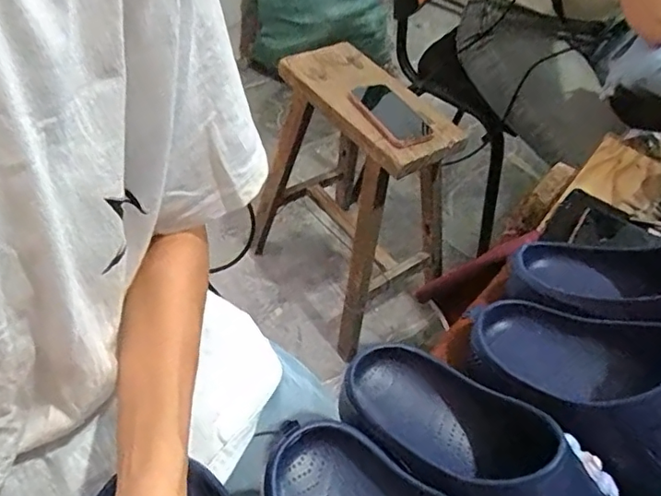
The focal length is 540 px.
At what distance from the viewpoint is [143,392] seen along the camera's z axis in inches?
13.03

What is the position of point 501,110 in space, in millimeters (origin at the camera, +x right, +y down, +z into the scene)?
(351, -282, 1107)

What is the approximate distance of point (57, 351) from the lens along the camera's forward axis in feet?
1.000

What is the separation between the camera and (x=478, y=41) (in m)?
1.146

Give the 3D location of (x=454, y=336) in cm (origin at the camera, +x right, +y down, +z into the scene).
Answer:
(10.8, 7.6, 46.7)

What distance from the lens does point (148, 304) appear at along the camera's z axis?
363mm

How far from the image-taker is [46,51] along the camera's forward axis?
0.223 m

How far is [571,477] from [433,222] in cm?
81.9

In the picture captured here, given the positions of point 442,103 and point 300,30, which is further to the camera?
point 300,30

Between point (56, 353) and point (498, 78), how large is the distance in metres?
1.032

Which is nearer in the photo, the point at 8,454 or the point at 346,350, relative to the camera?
the point at 8,454

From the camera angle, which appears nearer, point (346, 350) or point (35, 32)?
point (35, 32)

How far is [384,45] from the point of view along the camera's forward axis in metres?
2.010

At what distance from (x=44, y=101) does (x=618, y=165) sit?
0.688 m

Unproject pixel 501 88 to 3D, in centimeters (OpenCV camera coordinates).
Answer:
(35.1, -32.5, 110.5)

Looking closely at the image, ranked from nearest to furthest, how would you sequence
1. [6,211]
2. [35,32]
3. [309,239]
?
[35,32] < [6,211] < [309,239]

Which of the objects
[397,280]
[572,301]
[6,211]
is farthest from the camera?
[397,280]

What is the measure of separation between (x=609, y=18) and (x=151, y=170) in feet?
3.228

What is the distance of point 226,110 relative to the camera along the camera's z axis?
1.126 ft

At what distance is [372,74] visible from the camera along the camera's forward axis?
41.01 inches

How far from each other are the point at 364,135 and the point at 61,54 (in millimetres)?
716

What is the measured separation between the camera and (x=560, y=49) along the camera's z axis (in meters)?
1.084

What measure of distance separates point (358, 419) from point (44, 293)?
8.35 inches
